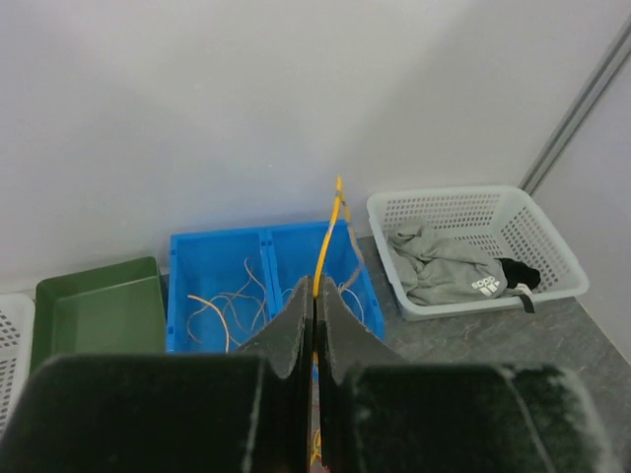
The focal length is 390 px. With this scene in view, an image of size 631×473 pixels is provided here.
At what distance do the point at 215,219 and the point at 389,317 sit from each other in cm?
35.9

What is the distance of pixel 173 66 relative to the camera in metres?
0.471

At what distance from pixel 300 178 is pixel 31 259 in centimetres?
46.9

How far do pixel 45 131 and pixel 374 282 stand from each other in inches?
22.20

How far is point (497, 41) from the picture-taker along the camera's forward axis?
0.575 meters

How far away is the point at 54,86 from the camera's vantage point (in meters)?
0.448

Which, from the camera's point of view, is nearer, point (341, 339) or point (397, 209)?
point (341, 339)

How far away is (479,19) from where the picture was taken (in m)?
0.541

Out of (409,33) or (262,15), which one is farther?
(409,33)

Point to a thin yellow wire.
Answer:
(331, 227)

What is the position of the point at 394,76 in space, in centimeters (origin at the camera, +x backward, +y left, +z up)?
(-57.2, -11.0, 24.0)

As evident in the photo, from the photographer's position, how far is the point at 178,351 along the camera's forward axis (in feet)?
1.737

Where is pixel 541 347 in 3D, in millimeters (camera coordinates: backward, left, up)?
(-684, -395, -196)

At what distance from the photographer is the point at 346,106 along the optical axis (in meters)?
0.589

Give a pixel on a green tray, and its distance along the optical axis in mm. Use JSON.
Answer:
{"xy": [100, 316], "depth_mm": 643}

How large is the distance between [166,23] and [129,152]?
188 millimetres

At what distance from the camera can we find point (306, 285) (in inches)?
5.15

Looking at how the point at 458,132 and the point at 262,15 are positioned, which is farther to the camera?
the point at 458,132

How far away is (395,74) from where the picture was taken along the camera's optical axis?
1.872ft
